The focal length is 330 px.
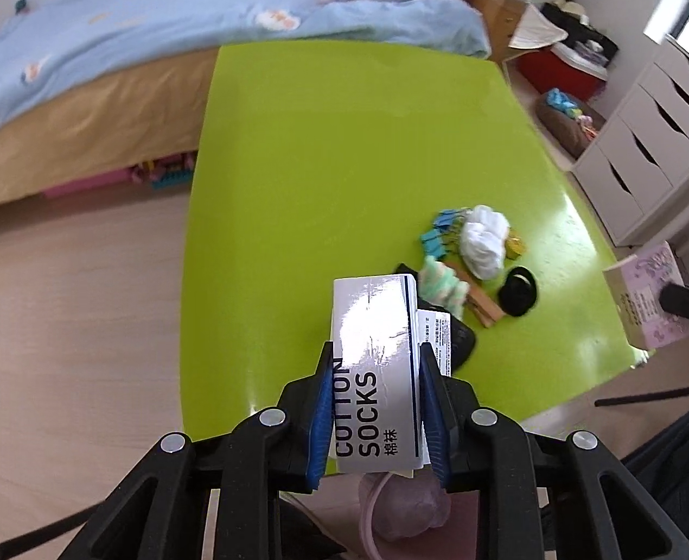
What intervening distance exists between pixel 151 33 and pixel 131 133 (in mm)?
211

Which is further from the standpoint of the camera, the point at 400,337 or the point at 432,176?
the point at 432,176

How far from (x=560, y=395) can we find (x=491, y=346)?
0.08m

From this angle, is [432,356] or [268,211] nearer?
[432,356]

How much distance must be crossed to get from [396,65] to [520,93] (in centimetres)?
123.4

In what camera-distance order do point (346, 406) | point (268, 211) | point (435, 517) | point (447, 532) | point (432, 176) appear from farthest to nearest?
point (435, 517)
point (447, 532)
point (432, 176)
point (268, 211)
point (346, 406)

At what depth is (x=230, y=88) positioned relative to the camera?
0.37 meters

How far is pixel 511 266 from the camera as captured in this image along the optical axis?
27.7 centimetres

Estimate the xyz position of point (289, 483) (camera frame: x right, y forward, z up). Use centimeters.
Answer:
(-1.4, 6.6, -4.6)

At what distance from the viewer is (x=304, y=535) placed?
15.58 inches

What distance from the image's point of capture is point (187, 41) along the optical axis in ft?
1.34

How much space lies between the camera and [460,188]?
31.7 cm

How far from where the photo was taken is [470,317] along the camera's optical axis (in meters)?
0.25

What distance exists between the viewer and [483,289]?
26.1cm

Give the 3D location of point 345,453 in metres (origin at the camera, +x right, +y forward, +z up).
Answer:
(-0.001, 0.098, -0.056)

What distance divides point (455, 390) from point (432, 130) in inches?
13.80

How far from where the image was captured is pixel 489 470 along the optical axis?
0.06 metres

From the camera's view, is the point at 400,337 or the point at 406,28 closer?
the point at 400,337

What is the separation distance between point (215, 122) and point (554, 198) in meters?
0.41

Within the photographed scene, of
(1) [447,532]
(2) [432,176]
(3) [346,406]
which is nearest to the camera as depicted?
(3) [346,406]

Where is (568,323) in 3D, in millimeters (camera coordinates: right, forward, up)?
(205, 256, -42)

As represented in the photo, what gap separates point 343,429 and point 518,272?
216mm

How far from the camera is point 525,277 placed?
0.820 ft
